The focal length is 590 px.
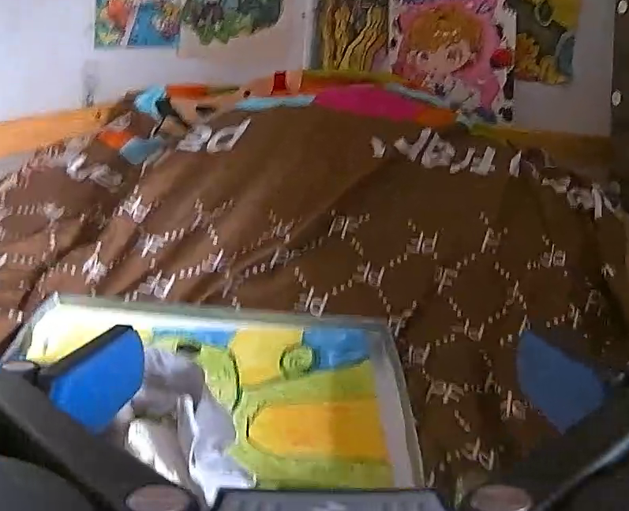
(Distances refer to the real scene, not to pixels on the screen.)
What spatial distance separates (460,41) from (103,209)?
0.74 m

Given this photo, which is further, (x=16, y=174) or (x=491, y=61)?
(x=491, y=61)

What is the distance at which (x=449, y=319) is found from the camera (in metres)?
0.61

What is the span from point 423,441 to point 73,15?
132.7 cm

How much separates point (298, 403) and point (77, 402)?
437 mm

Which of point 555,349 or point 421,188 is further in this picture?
point 421,188

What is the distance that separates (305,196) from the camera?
2.347 feet

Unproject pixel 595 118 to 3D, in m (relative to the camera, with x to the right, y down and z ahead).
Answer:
(0.554, -0.259, 1.036)

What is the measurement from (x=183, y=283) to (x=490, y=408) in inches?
13.82

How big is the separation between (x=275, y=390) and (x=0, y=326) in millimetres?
274

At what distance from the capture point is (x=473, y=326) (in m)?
0.60

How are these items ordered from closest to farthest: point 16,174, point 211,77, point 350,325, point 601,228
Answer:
point 350,325 → point 601,228 → point 16,174 → point 211,77

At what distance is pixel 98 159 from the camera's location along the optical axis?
942 millimetres

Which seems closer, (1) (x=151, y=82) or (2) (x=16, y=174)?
(2) (x=16, y=174)

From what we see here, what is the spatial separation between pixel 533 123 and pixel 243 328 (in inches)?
29.98

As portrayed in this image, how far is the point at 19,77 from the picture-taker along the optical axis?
4.623ft

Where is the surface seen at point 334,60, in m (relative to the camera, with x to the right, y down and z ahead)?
(0.040, -0.397, 1.151)

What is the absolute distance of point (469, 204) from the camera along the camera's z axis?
0.68m

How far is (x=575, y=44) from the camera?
100.6 cm

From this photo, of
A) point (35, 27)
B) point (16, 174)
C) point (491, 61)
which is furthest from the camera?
point (35, 27)

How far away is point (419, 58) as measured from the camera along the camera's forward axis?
109.3cm

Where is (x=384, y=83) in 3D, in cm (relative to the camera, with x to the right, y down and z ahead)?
(13.7, -33.5, 110.5)

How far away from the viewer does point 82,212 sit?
75.7 cm
